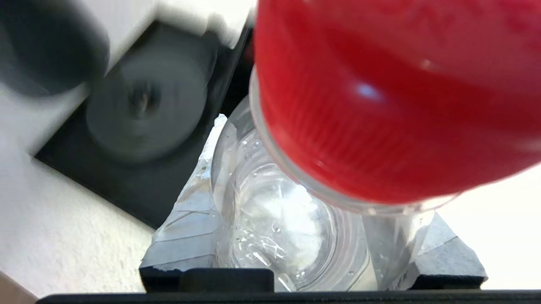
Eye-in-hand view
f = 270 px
Depth to pixel [87, 190], please. (Unit: cm) Leave out the unit.
27.9
Find the real distance, not the image one, between pixel [87, 190] and pixel [140, 121]. (Unit: cm) Leave out the unit.
8.9
If I drew a straight line from pixel [84, 35] to pixel [102, 189], how long would it be? (Unit: cm) Leave out the unit.
19.8
